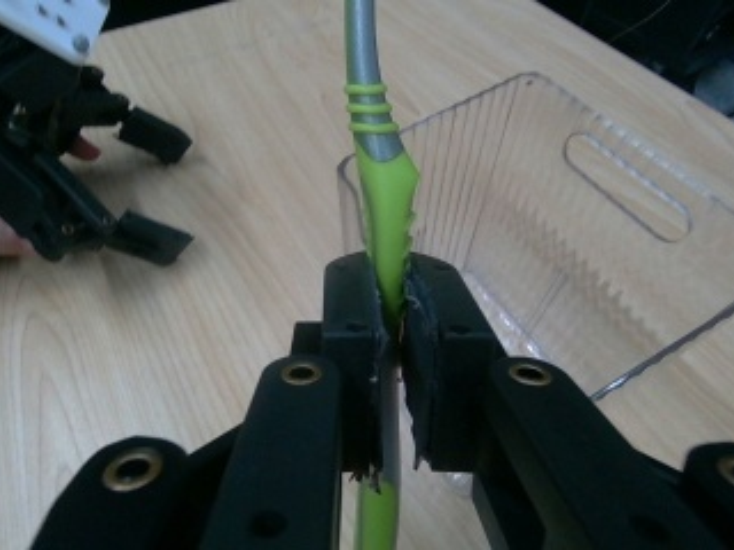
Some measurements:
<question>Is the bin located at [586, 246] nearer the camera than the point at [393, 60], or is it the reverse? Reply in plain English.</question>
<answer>Of the bin located at [586, 246] and the point at [393, 60], the shallower in depth is the bin located at [586, 246].</answer>
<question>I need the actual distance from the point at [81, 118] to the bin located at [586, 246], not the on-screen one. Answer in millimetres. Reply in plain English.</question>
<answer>The straight-line distance between the point at [81, 118] and the bin located at [586, 246] is 268mm.</answer>
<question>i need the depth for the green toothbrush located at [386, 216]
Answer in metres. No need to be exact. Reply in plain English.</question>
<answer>The distance from the camera to the green toothbrush located at [386, 216] is 0.09m.</answer>
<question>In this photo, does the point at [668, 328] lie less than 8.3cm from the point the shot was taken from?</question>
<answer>no</answer>
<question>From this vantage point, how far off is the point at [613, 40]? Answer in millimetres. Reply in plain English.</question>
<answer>The point at [613, 40] sits 1442mm from the camera.</answer>
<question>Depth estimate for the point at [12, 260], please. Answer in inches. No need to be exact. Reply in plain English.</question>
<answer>The z-distance from the camera to the point at [12, 260] is 11in.</answer>
